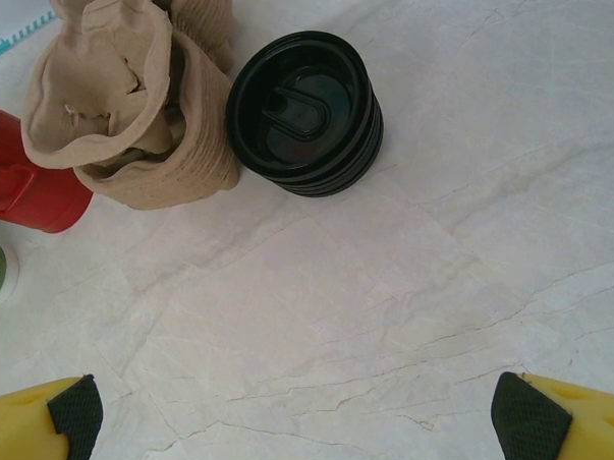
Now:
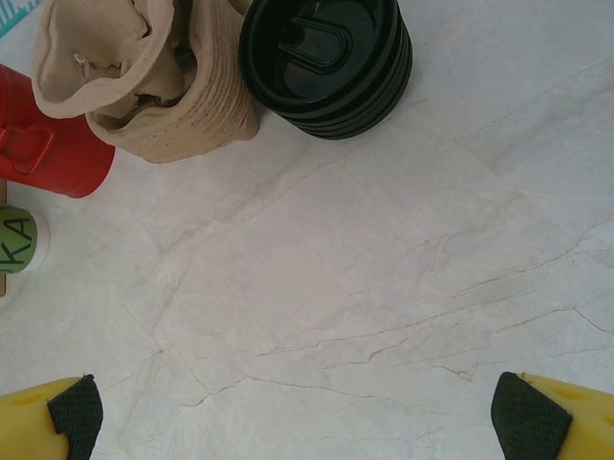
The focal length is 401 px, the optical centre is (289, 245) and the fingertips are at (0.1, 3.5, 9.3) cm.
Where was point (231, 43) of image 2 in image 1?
[218, 106]
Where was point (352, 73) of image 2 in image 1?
[331, 143]
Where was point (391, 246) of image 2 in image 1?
[360, 300]
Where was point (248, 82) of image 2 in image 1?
[233, 143]
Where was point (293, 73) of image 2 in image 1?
[275, 138]
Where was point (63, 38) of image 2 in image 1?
[55, 89]
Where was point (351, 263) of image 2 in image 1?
[323, 313]
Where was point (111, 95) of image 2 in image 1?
[104, 152]
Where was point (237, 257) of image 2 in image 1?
[213, 302]
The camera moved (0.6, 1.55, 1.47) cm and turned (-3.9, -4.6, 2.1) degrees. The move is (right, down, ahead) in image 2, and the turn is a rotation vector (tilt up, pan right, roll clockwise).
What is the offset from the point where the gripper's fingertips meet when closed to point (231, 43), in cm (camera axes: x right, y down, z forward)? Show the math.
Same point in image 1: (218, 106)
Lens distortion: small
Without the rotation = (218, 106) rotated by (3.9, 4.6, -2.1) degrees = (244, 79)
Shift in y = 79 - 43 = 36 px
Pixels from centre = 79 - 245 = -166 px
Depth = (focal length * move down - pixels from centre * move ahead) / shift = (401 * 1.55 - (-166) * 1.47) / 36 = (621.55 - (-244.02)) / 36 = 865.57 / 36 = 24.0 cm
Right of the camera ≈ -3.5 cm
Down from the camera ≈ -12.2 cm
From the fingertips = (right, down, depth) - fingertips = (-3.5, -12.2, 24.0) - (0.1, 3.5, 9.3) = (-3.6, -15.7, 14.7) cm
Between the fingers? no
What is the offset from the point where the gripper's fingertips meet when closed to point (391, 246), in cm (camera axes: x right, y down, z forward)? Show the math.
Same point in image 1: (360, 300)
Lens distortion: small
Without the rotation = (360, 300) rotated by (3.9, 4.6, -2.1) degrees = (395, 270)
Shift in y = 270 - 246 = 24 px
Pixels from centre = 270 - 245 = 25 px
Depth = (focal length * move down - pixels from centre * move ahead) / shift = (401 * 1.55 - 25 * 1.47) / 24 = (621.55 - 36.75) / 24 = 584.8 / 24 = 24.4 cm
Right of the camera = (x - centre x) * depth / focal length = (391 - 289) * 24.4 / 401 = 6.2 cm
Down from the camera = (y - centre y) * depth / focal length = (246 - 245) * 24.4 / 401 = 0.1 cm
From the fingertips = (right, down, depth) - fingertips = (6.2, 0.1, 24.4) - (0.1, 3.5, 9.3) = (6.1, -3.4, 15.1) cm
Between the fingers? no
